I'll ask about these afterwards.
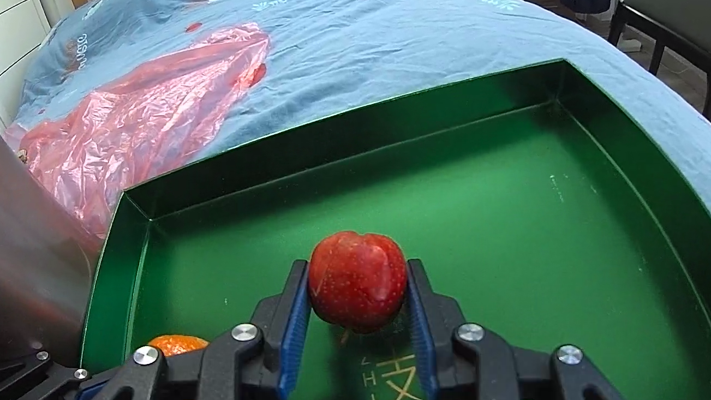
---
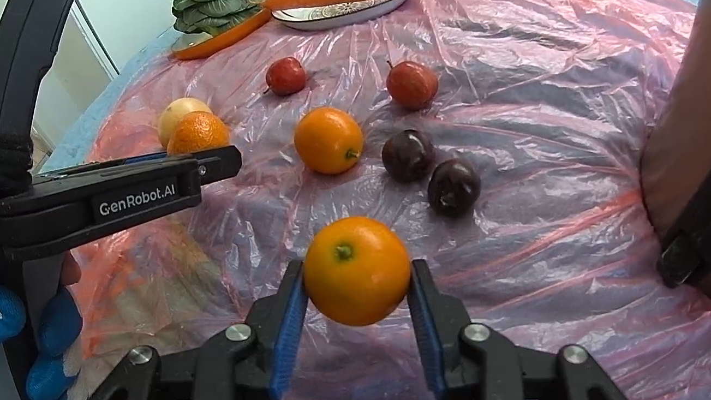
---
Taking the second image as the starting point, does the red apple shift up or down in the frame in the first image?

down

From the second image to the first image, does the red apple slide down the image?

yes

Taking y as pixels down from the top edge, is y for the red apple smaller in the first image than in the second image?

no

